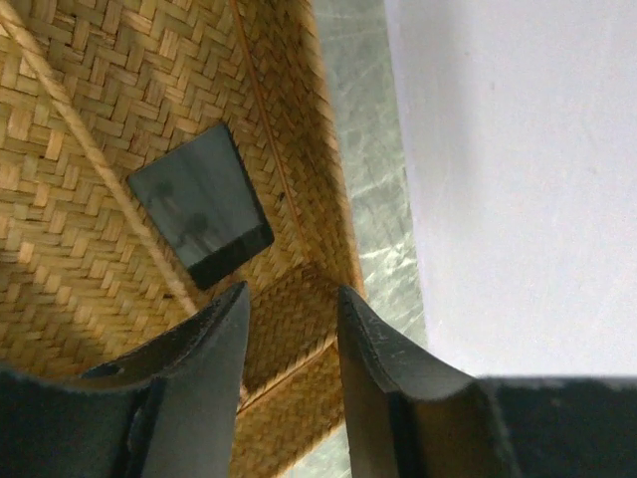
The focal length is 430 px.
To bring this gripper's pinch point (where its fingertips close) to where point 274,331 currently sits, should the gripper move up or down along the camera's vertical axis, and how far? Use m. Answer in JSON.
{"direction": "down", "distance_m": 0.036}

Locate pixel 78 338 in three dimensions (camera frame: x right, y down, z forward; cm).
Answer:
(-12.3, 5.0, 21.5)

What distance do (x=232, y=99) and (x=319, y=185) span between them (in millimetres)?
59

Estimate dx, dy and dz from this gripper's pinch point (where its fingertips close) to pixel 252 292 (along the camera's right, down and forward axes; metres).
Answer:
(-0.033, 0.016, 0.125)

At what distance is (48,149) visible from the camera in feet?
0.55

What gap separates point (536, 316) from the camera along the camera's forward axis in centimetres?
30.0

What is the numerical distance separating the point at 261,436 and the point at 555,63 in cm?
29.2

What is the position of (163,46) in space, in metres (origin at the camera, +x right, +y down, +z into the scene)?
(-0.064, -0.079, 0.175)

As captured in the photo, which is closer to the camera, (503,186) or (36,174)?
(36,174)

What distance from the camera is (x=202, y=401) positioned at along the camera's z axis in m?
0.08

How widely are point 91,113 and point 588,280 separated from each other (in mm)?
264

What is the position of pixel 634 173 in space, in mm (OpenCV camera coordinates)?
(136, -28, 186)

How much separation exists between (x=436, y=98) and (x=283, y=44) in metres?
0.12

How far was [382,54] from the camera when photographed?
0.25 m

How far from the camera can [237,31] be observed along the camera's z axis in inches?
7.45

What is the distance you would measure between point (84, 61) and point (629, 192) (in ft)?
0.77

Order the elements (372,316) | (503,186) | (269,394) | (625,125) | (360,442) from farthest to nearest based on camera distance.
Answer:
1. (269,394)
2. (503,186)
3. (625,125)
4. (372,316)
5. (360,442)

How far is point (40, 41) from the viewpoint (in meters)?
0.15

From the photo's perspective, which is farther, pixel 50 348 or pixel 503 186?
pixel 503 186

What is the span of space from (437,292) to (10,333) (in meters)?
0.33

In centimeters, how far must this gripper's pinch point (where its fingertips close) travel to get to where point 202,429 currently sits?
6.9

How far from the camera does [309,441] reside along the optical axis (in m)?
0.31

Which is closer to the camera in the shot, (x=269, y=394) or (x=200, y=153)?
(x=200, y=153)

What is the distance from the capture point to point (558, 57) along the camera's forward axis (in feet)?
0.60

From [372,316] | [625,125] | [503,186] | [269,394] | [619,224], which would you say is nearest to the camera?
[372,316]

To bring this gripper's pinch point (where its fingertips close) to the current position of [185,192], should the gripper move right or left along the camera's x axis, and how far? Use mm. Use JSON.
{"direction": "left", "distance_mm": 57}

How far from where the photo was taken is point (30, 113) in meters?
0.16
